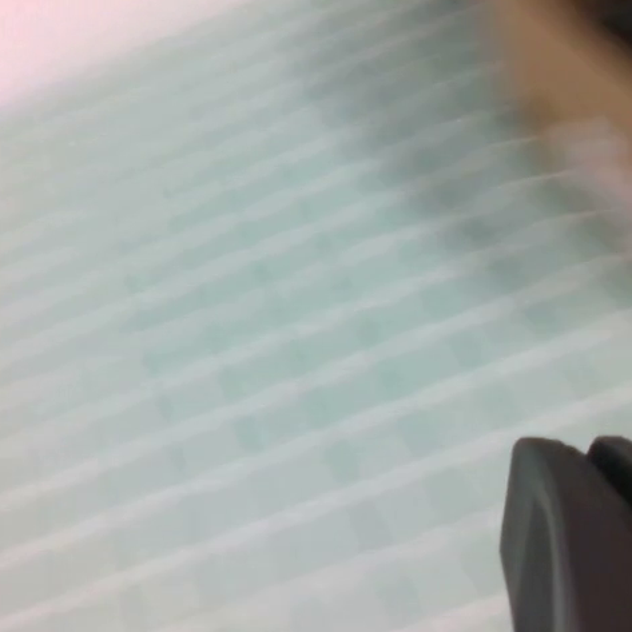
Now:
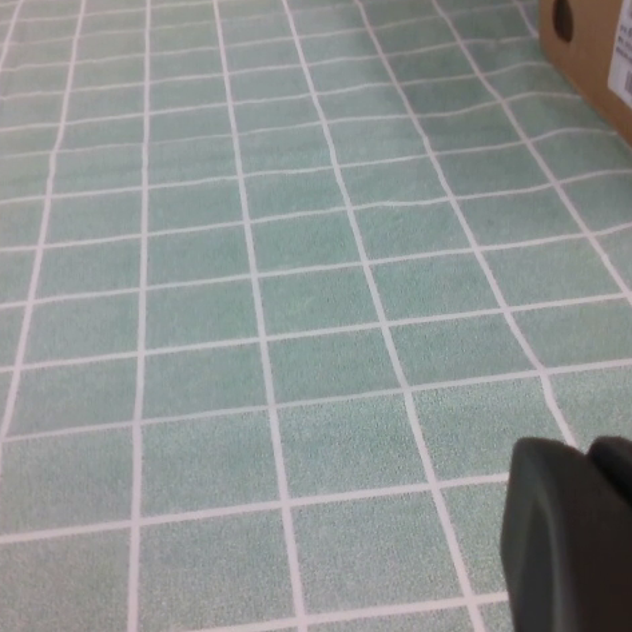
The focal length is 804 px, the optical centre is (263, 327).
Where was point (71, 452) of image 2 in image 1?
[285, 602]
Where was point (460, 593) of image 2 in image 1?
out of view
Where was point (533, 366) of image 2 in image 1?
hidden
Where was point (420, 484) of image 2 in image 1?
hidden
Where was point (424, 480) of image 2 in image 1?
hidden
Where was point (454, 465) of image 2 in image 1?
hidden
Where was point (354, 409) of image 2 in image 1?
[466, 533]
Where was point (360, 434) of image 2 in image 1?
[474, 554]
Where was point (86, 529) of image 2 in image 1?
out of view
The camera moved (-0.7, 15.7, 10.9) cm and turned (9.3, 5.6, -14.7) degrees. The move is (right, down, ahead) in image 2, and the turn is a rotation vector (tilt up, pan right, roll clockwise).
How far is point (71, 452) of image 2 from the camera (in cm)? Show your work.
In image 1: (285, 602)
Lens distortion: small
With the camera's turn undone = (285, 602) rotated by (-9.3, -5.6, 14.7) degrees = (112, 745)
Parallax in y = 745 - 452 = 293 px
Pixels from centre = 745 - 327 = 418 px
Depth = (focal length × move down - pixels from centre × move ahead) / parallax = (804 × 15.7 - 418 × 10.9) / 293 = (12622.8 - 4556.2) / 293 = 8066.6 / 293 = 27.5 cm
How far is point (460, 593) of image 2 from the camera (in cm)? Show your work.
In image 1: out of view, so can't triangulate
Depth by eye ≈ 22.8 cm
